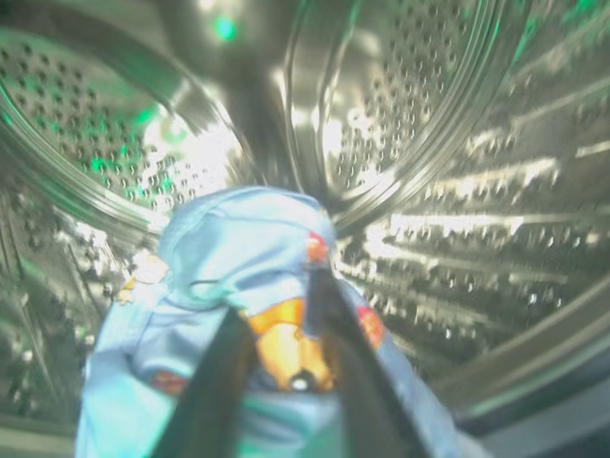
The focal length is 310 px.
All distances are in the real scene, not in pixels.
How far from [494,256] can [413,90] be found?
187mm

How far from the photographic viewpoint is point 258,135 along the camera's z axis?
12.95 inches

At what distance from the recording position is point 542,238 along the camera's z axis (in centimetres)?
22.5

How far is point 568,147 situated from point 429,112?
0.473 feet

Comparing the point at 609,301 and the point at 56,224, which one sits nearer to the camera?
the point at 609,301

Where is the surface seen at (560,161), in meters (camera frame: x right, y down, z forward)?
(0.190, -0.050, 0.232)

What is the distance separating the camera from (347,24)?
0.928 ft

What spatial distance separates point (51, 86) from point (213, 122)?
154 millimetres

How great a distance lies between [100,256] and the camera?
0.31 meters

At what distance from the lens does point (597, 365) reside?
3.85 inches

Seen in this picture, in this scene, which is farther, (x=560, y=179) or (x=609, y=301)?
(x=560, y=179)

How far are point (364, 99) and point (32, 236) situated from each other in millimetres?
344

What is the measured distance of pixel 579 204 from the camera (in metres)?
0.21

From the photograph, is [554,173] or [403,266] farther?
[403,266]

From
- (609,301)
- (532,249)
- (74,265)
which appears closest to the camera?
(609,301)

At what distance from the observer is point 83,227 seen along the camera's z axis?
1.046 ft

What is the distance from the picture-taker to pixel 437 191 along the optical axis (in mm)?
338

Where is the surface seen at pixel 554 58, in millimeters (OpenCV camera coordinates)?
(194, -133, 243)

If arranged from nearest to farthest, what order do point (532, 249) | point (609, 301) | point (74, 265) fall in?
point (609, 301) → point (532, 249) → point (74, 265)

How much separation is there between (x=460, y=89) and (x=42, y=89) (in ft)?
1.35

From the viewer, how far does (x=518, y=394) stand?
0.11m

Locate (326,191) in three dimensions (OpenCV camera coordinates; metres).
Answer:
(0.027, -0.045, 0.382)
